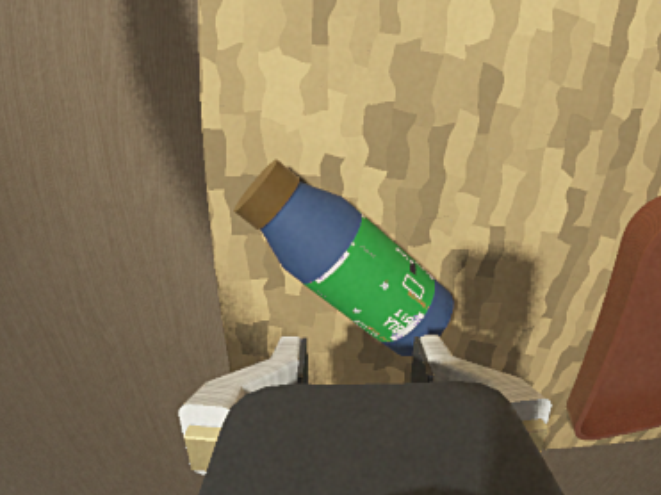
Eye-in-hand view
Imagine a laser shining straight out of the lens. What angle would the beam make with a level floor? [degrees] 56 deg.
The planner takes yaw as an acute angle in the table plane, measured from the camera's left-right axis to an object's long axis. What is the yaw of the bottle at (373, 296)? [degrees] 43 deg.
